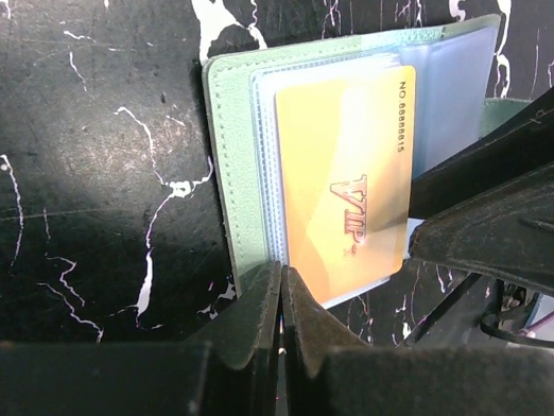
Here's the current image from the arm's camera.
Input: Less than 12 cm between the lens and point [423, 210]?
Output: no
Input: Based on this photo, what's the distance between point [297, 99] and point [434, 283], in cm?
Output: approximately 17.5 cm
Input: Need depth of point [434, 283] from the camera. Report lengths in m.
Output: approximately 0.254 m
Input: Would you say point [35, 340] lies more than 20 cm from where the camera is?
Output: no
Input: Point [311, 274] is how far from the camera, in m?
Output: approximately 0.155 m
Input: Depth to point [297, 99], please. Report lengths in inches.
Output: approximately 5.0 in
